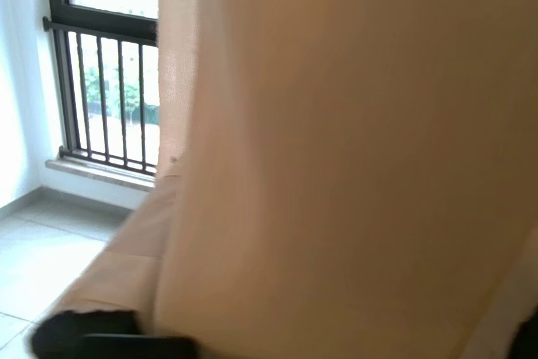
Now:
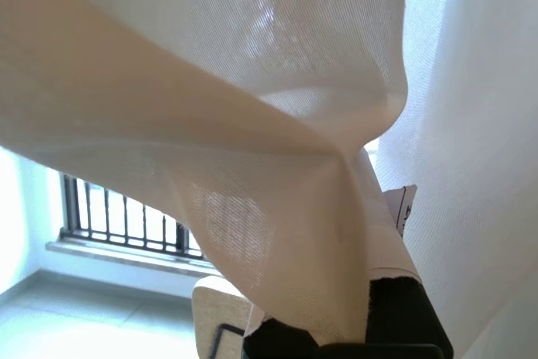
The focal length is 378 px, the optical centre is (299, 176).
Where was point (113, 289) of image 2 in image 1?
[112, 210]
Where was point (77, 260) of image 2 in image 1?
[77, 179]
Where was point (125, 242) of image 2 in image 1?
[124, 164]
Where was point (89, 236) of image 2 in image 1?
[88, 156]
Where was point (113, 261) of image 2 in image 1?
[112, 182]
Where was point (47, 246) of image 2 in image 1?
[46, 164]
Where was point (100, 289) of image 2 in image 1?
[100, 209]
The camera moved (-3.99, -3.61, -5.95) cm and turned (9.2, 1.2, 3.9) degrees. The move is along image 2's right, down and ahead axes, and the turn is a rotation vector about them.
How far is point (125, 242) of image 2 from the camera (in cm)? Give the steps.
Same point in image 1: (124, 164)
Lens distortion: small
Corrected for the turn = (124, 164) rotated by (-9.2, -1.2, -3.9) degrees = (114, 238)
Shift in x = 114 - 125 = -11 px
Pixels from centre = 114 - 299 = -185 px
Depth = (focal length · move right - pixels from centre · move ahead) / shift = (378 · (-3.99) - (-185) · (-5.95)) / (-11) = (-1508.22 - 1100.75) / (-11) = -2608.97 / (-11) = 237.2 cm
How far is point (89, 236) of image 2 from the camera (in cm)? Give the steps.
Same point in image 1: (88, 156)
Lens distortion: small
Corrected for the turn = (88, 156) rotated by (-9.2, -1.2, -3.9) degrees = (77, 232)
Shift in x = 77 - 89 = -12 px
Pixels from centre = 77 - 299 = -222 px
Depth = (focal length · move right - pixels from centre · move ahead) / shift = (378 · (-3.99) - (-222) · (-5.95)) / (-12) = (-1508.22 - 1320.9) / (-12) = -2829.12 / (-12) = 235.8 cm
